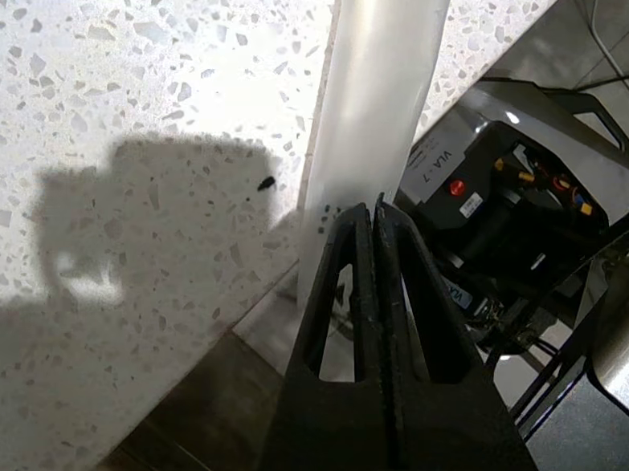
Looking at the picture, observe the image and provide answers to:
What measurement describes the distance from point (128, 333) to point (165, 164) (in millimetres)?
56

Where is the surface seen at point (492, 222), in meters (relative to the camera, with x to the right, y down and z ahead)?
(0.305, -0.022, 0.894)

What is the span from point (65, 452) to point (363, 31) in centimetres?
16.5

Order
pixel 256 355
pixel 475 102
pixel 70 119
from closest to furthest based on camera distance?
pixel 70 119 → pixel 475 102 → pixel 256 355

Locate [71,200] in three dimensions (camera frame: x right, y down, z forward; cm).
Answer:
(-7.4, -1.0, 16.1)

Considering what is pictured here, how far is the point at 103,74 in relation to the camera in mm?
158

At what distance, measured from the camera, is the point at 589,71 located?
1092 millimetres

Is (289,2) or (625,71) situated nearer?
(289,2)

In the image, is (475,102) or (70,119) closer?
(70,119)

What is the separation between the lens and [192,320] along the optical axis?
173mm

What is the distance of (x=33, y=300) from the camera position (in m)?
0.16

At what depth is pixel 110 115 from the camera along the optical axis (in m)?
0.16

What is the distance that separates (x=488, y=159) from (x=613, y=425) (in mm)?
660

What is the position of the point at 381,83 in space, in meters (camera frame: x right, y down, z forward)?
(0.021, -0.047, 0.163)

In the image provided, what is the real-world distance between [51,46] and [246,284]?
0.09 m

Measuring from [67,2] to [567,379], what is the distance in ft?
0.80

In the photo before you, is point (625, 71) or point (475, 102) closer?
point (475, 102)

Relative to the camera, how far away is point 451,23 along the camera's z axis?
0.17 meters

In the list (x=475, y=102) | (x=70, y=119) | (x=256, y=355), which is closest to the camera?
(x=70, y=119)

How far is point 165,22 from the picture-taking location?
0.522 feet

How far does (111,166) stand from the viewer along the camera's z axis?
162mm

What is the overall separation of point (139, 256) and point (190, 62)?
0.06 meters

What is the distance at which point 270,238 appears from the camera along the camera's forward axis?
6.85 inches
